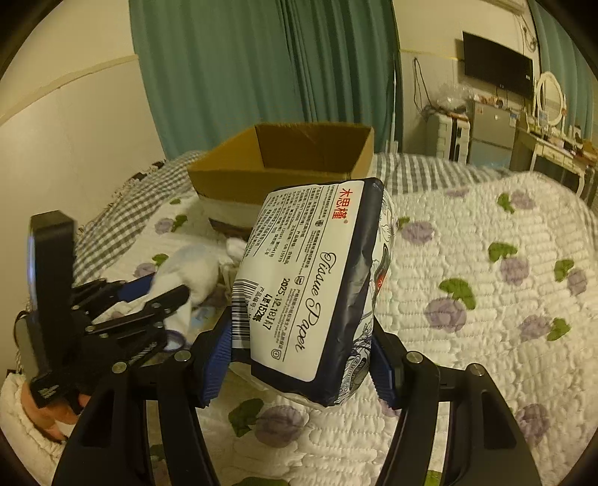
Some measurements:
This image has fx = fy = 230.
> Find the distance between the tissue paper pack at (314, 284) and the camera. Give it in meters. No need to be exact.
0.09 meters
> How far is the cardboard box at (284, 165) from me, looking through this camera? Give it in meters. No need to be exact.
0.42 meters
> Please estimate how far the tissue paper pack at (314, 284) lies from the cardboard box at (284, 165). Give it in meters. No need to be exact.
0.38 meters
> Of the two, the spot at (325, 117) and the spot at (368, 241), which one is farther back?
the spot at (325, 117)
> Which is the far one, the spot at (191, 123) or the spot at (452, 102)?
the spot at (452, 102)
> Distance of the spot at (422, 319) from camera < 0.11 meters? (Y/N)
N
